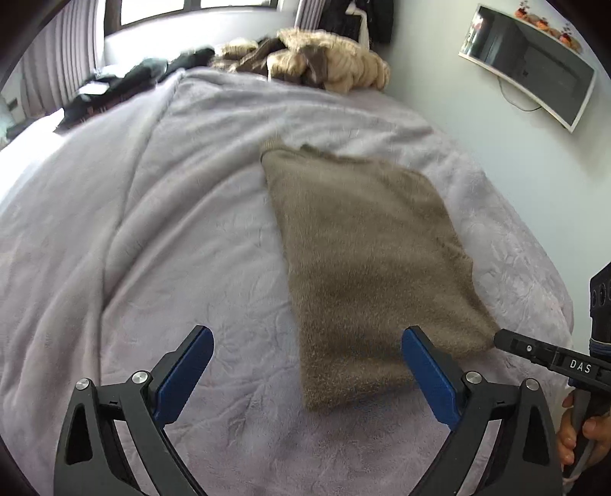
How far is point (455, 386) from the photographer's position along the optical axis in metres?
0.064

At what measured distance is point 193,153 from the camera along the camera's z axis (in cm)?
29.1

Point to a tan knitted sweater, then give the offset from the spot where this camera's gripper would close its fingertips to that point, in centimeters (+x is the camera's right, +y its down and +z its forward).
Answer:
(366,263), offset (4.6, -3.3, 5.3)

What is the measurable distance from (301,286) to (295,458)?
0.130m

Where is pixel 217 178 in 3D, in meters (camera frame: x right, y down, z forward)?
(-0.114, -0.103, 0.268)

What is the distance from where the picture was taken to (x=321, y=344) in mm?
150

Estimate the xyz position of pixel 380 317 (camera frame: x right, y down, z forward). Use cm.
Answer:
(5.4, 4.2, 16.5)

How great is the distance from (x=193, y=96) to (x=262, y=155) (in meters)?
0.362

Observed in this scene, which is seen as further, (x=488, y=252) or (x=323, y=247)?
(x=488, y=252)

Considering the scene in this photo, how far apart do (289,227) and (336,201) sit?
0.054 m

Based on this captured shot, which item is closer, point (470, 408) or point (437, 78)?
point (470, 408)

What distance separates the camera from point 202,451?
0.376 ft

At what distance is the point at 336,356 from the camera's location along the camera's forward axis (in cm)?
14.8

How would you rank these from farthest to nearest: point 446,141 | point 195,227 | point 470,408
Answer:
point 446,141 → point 195,227 → point 470,408

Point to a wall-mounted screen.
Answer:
[530, 61]

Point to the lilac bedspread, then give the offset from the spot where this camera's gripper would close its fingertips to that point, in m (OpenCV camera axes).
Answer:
[160,244], offset (-0.152, -0.051, 0.079)

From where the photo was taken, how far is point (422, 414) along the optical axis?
147 millimetres

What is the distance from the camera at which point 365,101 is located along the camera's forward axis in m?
0.530

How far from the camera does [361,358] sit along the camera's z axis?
14.8 centimetres

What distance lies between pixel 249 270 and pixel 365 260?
0.104m
